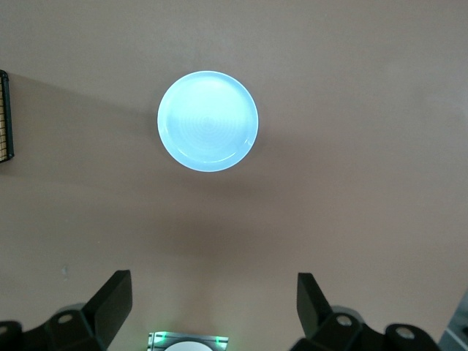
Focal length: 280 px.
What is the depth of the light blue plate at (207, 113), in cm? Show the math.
Actual size ~ 18.6 cm
Opposite edges: (207, 71), (207, 171)
Size in pixels = 171 - 71 = 100 px
Depth = focal length * actual size / size in pixels = 280 * 18.6 / 100 = 52.1 cm
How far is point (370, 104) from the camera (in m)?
0.550
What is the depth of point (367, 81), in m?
0.536
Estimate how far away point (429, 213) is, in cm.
63.9
